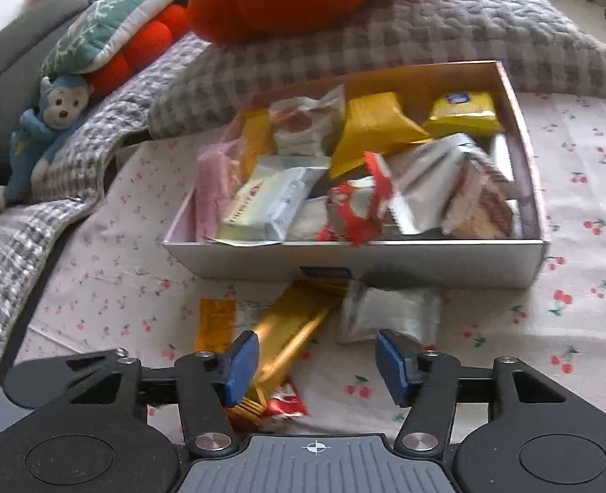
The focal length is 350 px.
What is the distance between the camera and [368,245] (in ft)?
0.60

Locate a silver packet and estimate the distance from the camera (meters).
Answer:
(387,313), 0.188 meters

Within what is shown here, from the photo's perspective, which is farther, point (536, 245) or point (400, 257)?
point (400, 257)

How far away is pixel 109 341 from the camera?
11.36 inches

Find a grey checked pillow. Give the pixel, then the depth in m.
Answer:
[410,31], 0.301 m

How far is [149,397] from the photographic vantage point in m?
0.08

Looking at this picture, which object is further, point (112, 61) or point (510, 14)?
point (112, 61)

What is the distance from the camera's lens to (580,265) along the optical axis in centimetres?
16.9

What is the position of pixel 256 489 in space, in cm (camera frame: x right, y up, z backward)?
(-0.8, -3.8, -4.5)

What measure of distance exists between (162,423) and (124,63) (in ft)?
2.30

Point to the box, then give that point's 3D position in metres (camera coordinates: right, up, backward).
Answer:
(410, 263), at (0.058, -0.009, -0.185)

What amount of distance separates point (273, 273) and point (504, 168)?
0.615 ft

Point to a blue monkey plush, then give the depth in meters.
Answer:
[47, 130], 0.543 meters

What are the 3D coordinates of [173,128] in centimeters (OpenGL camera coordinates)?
(-18.4, 16.7, -45.8)

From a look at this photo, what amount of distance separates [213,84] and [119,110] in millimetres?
231

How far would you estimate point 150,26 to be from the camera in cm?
60.4

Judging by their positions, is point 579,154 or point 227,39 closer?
point 579,154

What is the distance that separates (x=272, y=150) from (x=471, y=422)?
0.781 feet

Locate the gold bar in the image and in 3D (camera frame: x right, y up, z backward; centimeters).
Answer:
(288, 338), at (-0.9, -5.2, -19.4)

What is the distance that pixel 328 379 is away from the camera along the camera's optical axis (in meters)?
0.19

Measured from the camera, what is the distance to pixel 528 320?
0.17 metres

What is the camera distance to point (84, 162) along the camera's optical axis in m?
0.46
